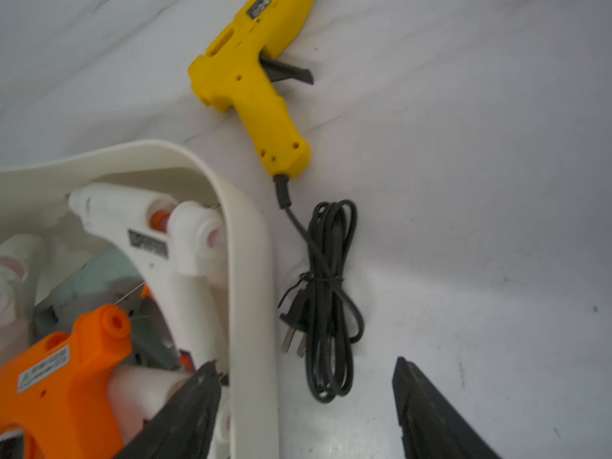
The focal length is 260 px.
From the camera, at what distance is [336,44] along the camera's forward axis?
0.619ft

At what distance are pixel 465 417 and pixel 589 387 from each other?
0.215 feet

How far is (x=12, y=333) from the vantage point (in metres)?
0.152

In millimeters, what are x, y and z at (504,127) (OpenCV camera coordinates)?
(123, -59, 158)

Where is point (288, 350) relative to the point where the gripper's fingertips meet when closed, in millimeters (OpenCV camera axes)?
(-14, 27, 83)

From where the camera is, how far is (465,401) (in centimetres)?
15.1

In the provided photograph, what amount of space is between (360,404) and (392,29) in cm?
23.8

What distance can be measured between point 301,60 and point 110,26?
197mm

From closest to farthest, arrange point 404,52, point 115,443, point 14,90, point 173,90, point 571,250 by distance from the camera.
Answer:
point 115,443 < point 571,250 < point 404,52 < point 173,90 < point 14,90

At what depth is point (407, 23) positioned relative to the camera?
0.177 m

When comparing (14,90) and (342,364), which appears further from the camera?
(14,90)

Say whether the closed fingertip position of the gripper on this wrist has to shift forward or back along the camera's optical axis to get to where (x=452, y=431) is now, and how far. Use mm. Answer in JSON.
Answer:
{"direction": "back", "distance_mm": 32}

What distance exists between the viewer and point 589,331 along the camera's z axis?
14.1 cm

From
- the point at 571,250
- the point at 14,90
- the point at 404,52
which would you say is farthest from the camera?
the point at 14,90

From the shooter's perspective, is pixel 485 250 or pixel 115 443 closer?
pixel 115 443

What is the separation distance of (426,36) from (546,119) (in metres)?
0.089

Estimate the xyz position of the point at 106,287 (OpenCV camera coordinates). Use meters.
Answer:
(-0.130, 0.035, 0.168)

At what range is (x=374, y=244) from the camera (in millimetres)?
171

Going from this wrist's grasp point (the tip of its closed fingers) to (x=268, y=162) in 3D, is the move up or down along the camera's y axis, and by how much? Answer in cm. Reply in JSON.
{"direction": "up", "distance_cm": 9.2}

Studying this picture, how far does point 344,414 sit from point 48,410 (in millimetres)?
155

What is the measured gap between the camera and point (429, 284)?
0.161 meters

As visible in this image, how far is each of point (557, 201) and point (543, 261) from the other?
3.4 cm

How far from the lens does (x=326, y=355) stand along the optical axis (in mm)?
152

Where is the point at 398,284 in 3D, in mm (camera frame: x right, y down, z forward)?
(60, 33, 165)

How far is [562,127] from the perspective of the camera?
151 millimetres

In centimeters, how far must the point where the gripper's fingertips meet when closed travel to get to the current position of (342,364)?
6.9

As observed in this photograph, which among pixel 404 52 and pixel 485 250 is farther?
pixel 404 52
